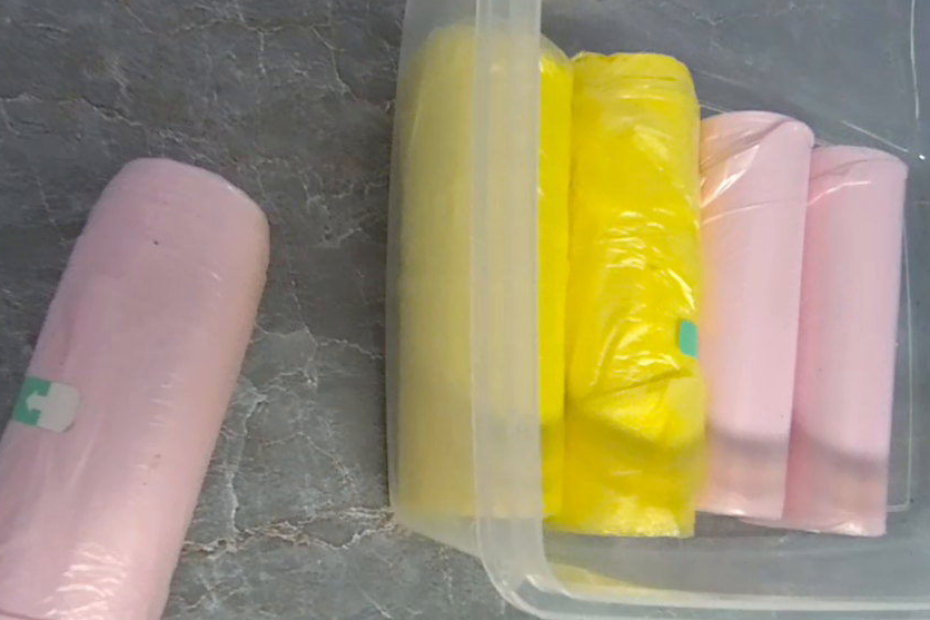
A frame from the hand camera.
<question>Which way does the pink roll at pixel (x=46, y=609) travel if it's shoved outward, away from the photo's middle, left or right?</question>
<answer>Left.</answer>
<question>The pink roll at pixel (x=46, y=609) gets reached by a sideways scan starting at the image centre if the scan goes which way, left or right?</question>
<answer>Left.</answer>
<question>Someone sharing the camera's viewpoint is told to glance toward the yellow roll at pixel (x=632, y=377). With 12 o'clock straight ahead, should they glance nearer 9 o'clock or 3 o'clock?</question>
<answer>3 o'clock.</answer>
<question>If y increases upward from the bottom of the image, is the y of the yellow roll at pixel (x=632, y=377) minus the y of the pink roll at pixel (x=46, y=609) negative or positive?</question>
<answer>Positive.</answer>
